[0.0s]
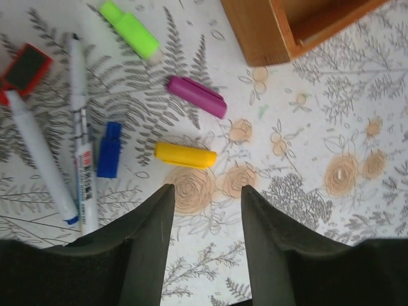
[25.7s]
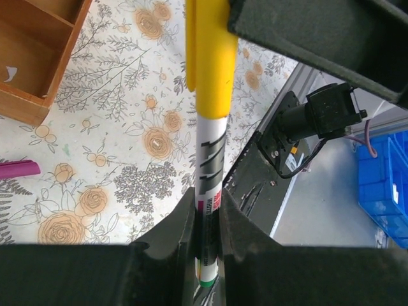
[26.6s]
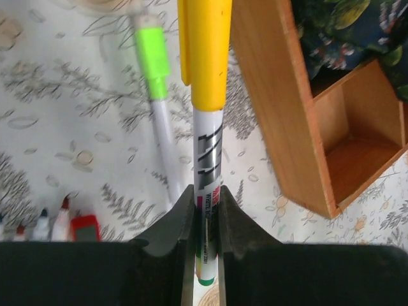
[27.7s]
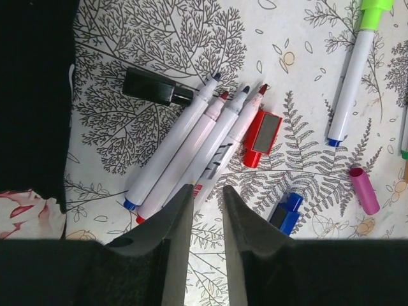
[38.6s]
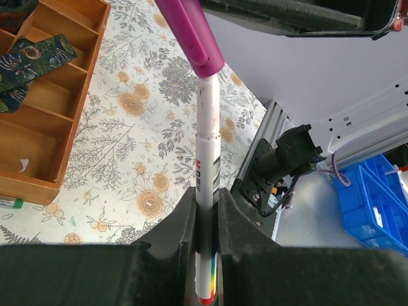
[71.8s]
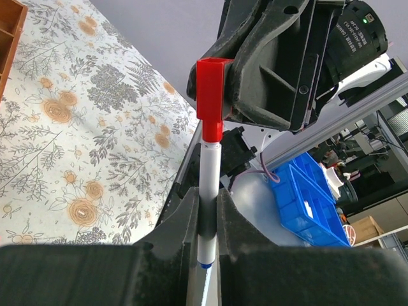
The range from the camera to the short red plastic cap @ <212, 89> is 106 millimetres.
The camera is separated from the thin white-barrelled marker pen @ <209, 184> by 120 millimetres.
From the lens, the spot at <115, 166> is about 466 millimetres away.
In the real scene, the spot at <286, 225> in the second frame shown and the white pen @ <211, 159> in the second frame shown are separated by 433 millimetres, point to point.
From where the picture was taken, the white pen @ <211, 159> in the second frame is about 95 millimetres away.
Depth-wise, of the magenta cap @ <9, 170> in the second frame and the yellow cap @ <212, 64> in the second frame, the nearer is the yellow cap.
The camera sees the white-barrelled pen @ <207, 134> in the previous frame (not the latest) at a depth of 99 millimetres.
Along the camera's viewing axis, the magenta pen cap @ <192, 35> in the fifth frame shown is 82 millimetres out.
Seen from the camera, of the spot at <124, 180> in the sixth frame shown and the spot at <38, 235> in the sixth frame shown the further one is the spot at <124, 180> in the sixth frame shown.
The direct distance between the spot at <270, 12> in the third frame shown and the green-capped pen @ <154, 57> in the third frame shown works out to 60 millimetres.
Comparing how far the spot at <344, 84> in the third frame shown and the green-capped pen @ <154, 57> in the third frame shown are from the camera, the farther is the spot at <344, 84> in the third frame shown.
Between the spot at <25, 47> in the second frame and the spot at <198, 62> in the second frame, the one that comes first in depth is the spot at <198, 62> in the second frame.
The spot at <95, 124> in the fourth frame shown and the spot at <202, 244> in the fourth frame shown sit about 101 millimetres from each other.
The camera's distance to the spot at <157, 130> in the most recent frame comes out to 612 millimetres.
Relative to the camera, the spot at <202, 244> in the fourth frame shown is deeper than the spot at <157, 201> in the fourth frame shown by 30 millimetres.
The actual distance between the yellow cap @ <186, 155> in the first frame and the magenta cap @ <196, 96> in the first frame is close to 39 millimetres.
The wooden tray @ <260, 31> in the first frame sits 158 millimetres from the camera.
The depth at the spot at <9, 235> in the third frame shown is 136 millimetres.
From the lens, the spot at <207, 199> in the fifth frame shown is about 110 millimetres away.
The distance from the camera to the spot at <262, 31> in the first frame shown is 157 millimetres.
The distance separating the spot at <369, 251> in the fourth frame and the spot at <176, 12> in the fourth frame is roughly 132 millimetres.
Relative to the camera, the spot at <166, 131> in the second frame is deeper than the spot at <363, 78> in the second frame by 270 millimetres.
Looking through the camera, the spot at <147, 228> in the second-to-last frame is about 377 millimetres away.
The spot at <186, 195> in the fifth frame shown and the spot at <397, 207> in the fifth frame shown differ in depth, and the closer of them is the spot at <186, 195> in the fifth frame shown.
